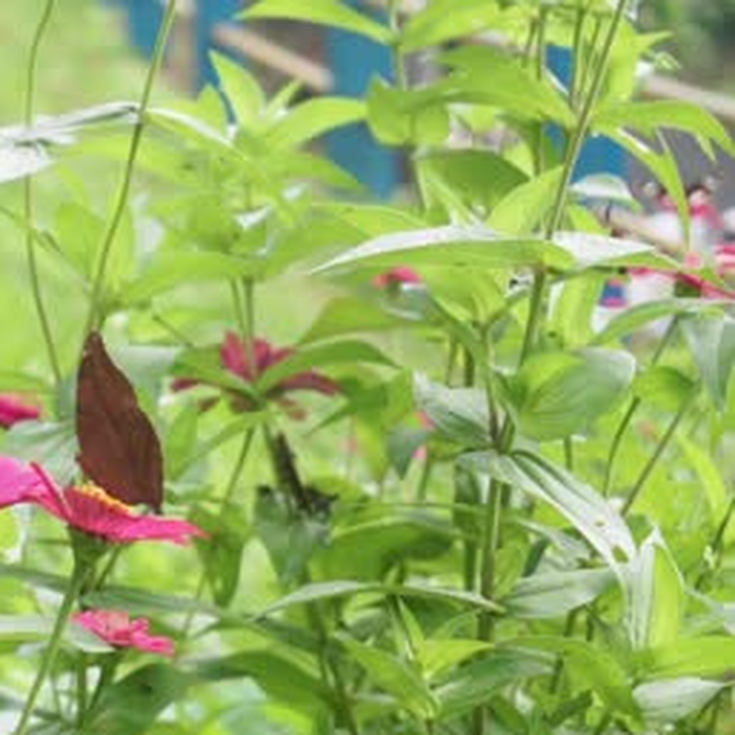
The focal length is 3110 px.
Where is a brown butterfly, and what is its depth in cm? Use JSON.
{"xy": [115, 430], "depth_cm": 94.3}
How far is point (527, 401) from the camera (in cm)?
102.6
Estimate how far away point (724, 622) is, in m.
0.99
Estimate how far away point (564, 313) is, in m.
1.11
